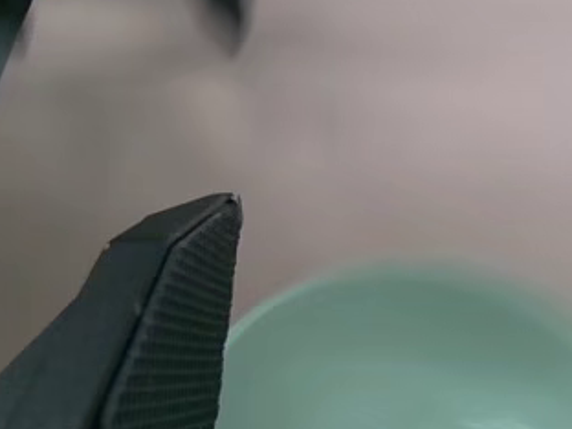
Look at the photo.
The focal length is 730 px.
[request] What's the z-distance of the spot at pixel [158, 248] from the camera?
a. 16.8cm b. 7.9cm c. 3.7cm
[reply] b
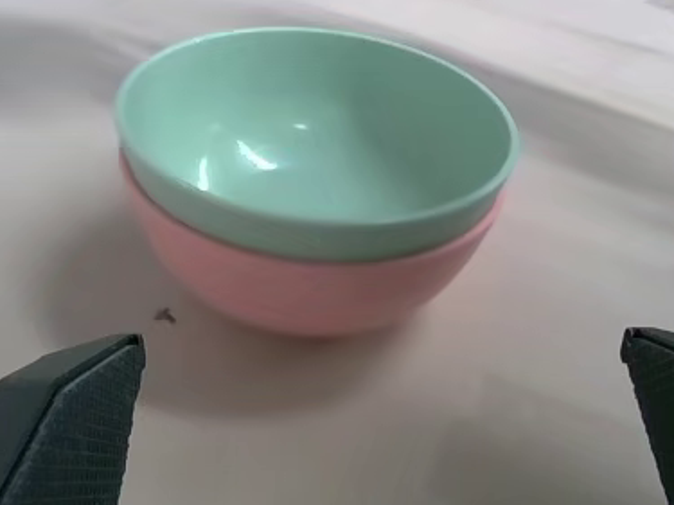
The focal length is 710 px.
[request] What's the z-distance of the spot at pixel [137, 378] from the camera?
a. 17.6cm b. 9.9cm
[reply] b
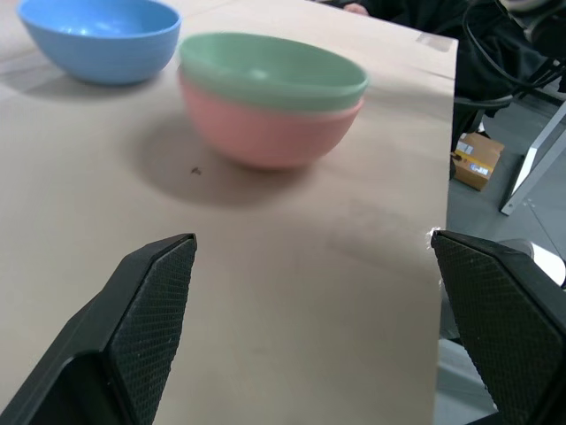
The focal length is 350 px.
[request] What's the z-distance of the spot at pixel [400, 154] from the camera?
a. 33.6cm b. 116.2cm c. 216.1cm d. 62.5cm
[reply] a
